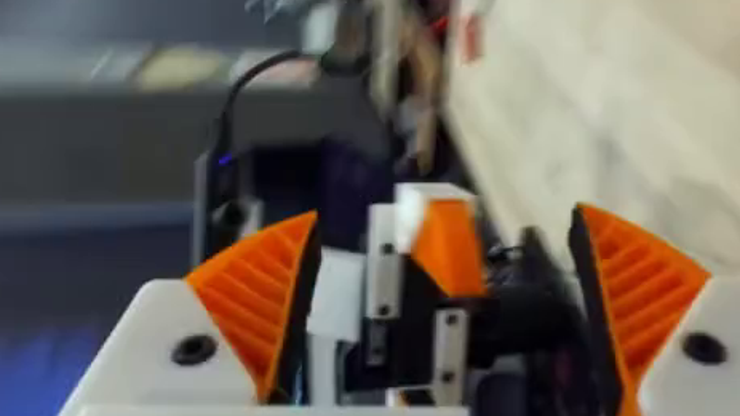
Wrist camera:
Tell me which of the point at (40, 279) and the point at (275, 20) sits nearer to the lens. Format: JSON
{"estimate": "point at (40, 279)"}
Estimate how far from the lens the point at (2, 183) is. Measure in cm. Format: JSON
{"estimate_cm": 305}
Is the point at (119, 5) in front of the point at (167, 248), as seen from the camera? Format: JSON
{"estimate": false}
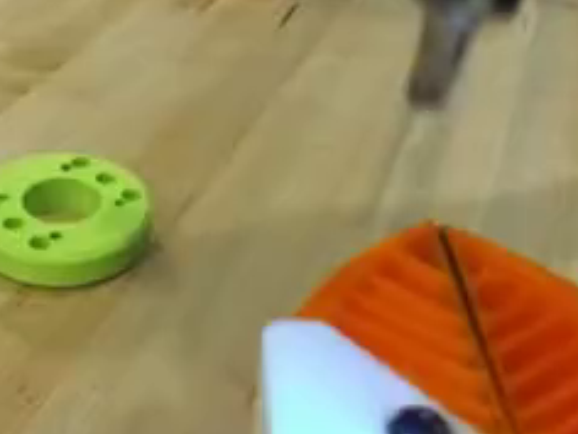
Tell me which of the point at (15, 160) and the point at (444, 140) sits nearer to the lens. Format: JSON
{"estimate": "point at (15, 160)"}
Estimate how far from the lens the point at (121, 305) is. Measure in cm. Format: JSON
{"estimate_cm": 40}
Is the point at (91, 109) in front of the point at (133, 305), as seen from the camera? Format: JSON
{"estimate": false}
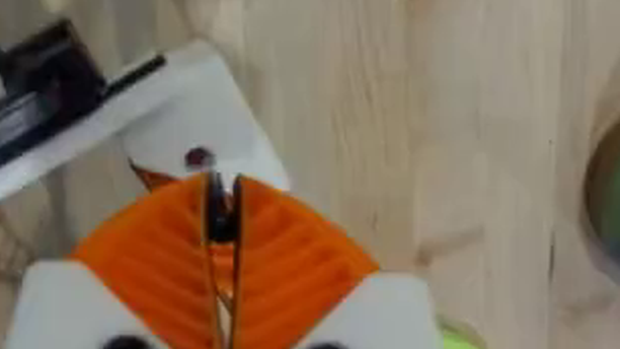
Tell me which of the point at (304, 226) and the point at (306, 153) sits nearer to the lens. Format: JSON
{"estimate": "point at (304, 226)"}
Estimate how far from the lens the point at (63, 61) is. Measure in cm. Format: JSON
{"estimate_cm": 20}
Is the point at (430, 228) in front of the point at (270, 175), as seen from the camera? Format: JSON
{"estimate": false}
